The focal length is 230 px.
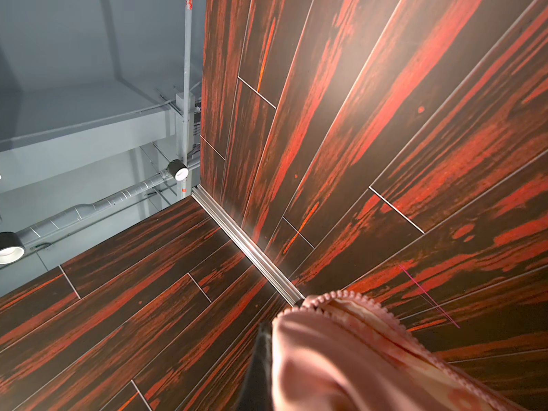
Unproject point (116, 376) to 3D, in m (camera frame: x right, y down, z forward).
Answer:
(-0.353, 0.360, 0.517)

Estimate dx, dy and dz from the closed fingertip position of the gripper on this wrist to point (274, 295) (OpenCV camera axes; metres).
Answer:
(0.005, 0.222, 0.649)

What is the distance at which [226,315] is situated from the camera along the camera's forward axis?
2.173ft

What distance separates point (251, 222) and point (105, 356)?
1.520 feet

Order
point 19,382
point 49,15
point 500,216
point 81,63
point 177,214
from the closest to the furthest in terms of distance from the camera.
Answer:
point 500,216, point 19,382, point 177,214, point 49,15, point 81,63

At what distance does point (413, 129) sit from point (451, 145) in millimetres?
50

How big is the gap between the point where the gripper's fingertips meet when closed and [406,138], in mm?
339

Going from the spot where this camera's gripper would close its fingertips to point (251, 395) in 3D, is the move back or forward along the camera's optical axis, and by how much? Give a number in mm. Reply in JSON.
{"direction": "back", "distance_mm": 31}

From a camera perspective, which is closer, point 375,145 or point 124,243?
point 375,145

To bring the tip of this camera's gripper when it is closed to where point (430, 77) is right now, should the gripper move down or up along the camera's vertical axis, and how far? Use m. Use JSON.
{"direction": "up", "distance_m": 0.200}

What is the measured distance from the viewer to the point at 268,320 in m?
0.694

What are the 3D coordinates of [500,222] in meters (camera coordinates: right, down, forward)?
(0.304, 0.021, 0.310)

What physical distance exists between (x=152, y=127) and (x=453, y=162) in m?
2.583

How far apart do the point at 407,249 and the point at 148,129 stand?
8.343 ft

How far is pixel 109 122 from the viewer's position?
6.449 feet

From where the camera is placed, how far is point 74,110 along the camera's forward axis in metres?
1.911

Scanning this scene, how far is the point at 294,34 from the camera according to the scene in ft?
1.204

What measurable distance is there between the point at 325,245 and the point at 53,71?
259.6 cm

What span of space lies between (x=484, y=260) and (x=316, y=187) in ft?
0.939

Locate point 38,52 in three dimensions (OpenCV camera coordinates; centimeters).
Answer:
(-179.6, -109.1, 173.8)

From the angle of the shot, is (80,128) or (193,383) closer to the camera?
(193,383)

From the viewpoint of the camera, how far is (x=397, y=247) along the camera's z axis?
426mm

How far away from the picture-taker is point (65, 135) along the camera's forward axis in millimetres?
1752

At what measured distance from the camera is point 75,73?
1986mm

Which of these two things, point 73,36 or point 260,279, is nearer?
point 260,279

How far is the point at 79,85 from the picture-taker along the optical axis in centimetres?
206.9

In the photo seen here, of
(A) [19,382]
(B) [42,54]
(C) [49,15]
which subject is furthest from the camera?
(B) [42,54]
